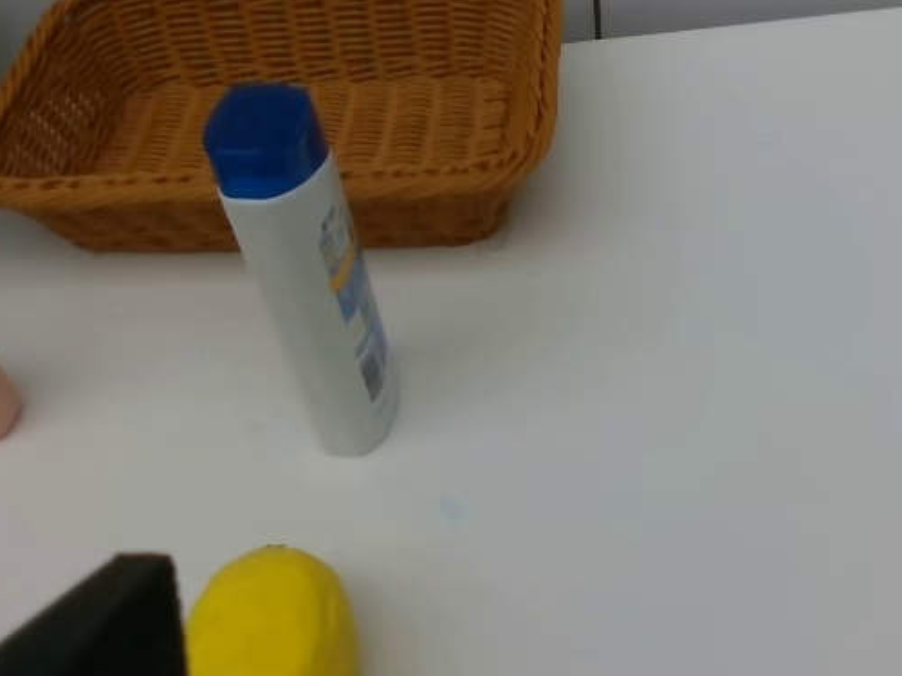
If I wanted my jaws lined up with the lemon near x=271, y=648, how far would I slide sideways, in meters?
It's 0.086 meters left.
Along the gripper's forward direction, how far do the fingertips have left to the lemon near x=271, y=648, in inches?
Something like 7.5 inches.
